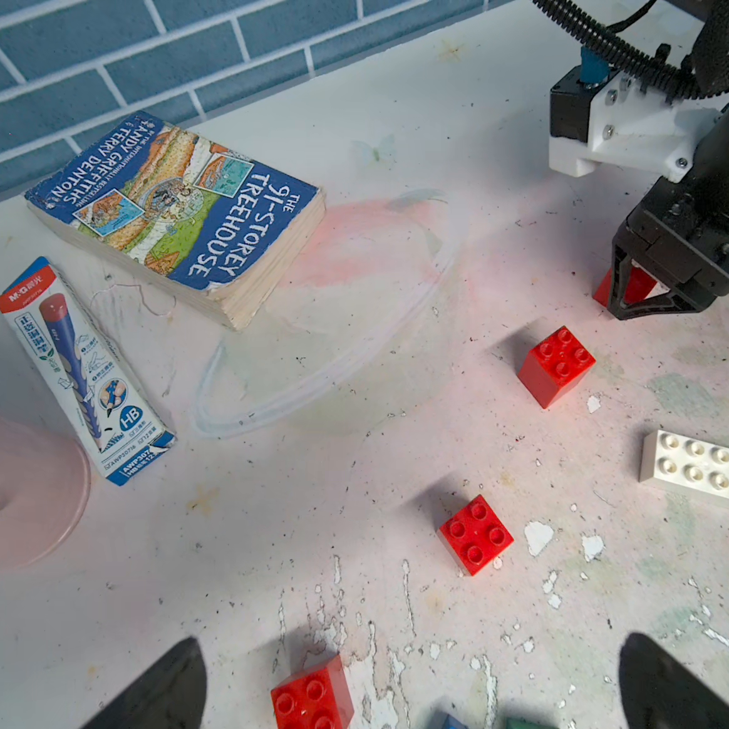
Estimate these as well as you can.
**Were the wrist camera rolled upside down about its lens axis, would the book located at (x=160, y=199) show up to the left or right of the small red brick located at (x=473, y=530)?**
right

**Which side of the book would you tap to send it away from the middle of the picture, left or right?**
right

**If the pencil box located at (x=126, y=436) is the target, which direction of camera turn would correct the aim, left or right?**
left

